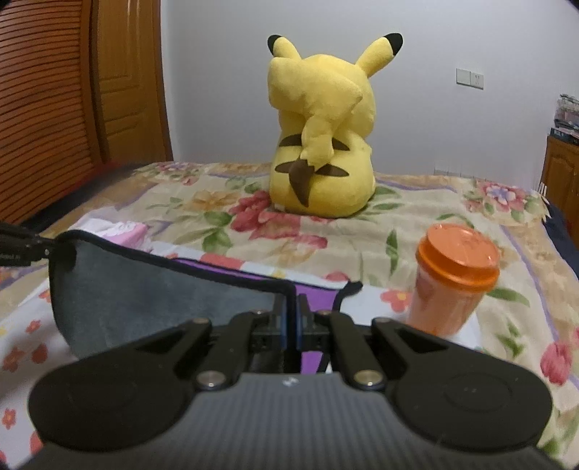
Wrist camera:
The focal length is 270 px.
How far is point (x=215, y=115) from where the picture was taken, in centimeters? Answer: About 157.1 centimeters.
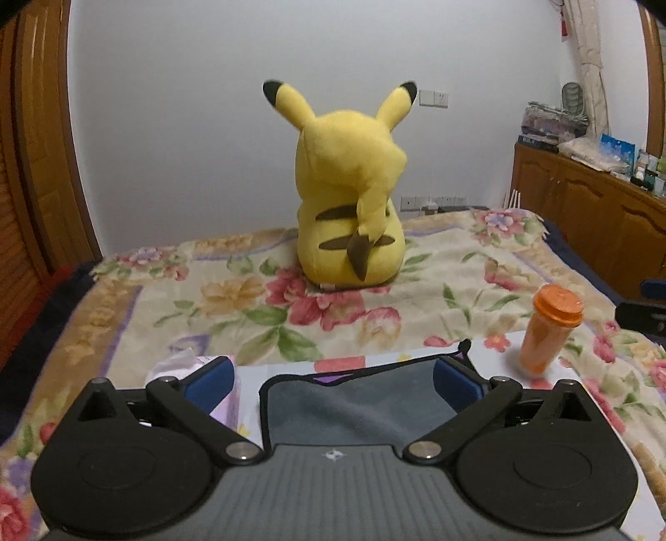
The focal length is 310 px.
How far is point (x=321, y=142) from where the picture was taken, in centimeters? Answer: About 49.0 centimeters.
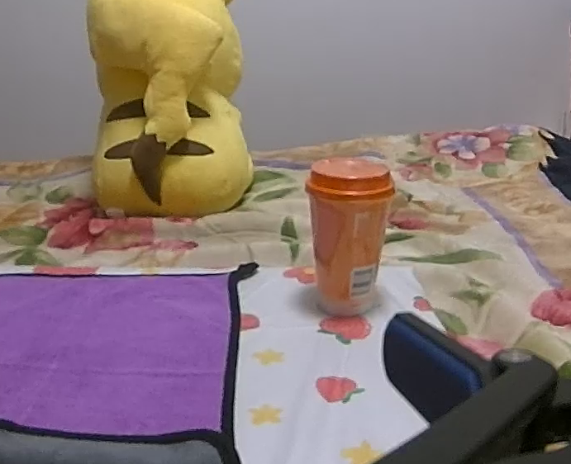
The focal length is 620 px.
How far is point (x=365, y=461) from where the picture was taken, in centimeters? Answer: About 37.5 centimeters.
